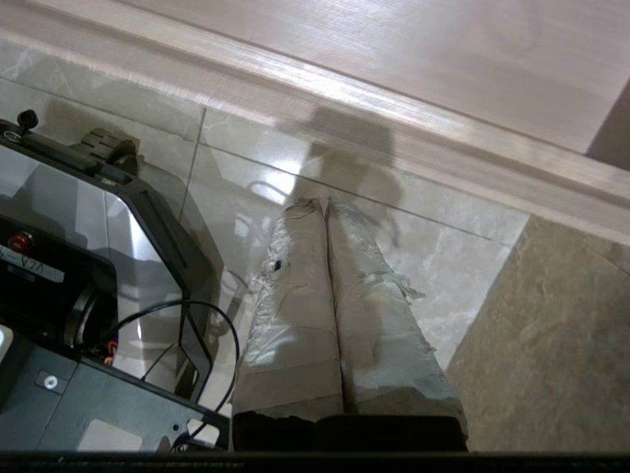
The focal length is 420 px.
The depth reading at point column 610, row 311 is 511 mm.
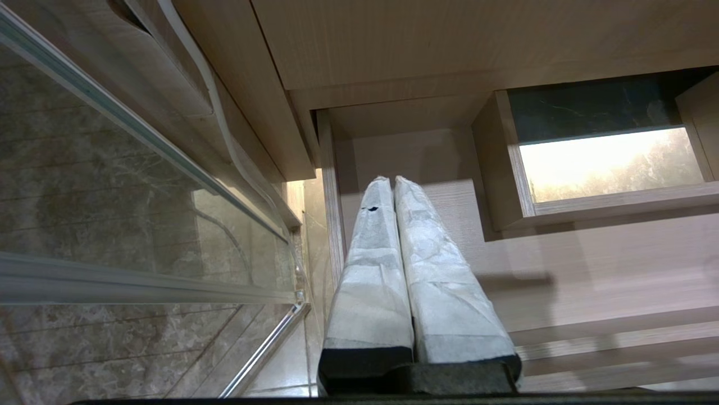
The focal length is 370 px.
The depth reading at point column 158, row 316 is 774 mm.
